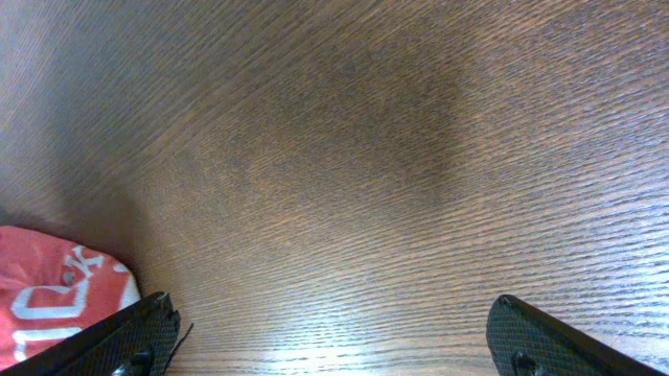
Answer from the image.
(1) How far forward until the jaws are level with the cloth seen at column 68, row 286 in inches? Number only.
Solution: 5.2
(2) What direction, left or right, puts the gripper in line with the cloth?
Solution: left
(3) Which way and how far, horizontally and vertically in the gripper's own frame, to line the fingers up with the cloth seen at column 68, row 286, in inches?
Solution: 8.1 left, 4.3 down
